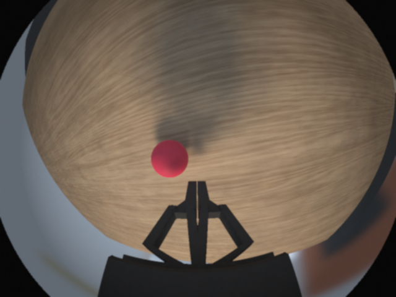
depth of the ball at (170, 158)
Answer in centimeters.
about 11.5 cm
Depth ordering question: the spot at (153, 213) in front of the spot at (94, 134) relative to the camera?
no
Say how far the spot at (167, 42) is from the ball at (170, 158). Answer in centimeters.
about 11.3 cm
Roughly how far is the spot at (154, 67) from the spot at (153, 213) in the actual scene, in centimeters?
about 26.1 cm
From the camera, how far is the spot at (154, 67), in centimeters?
about 10.8 cm
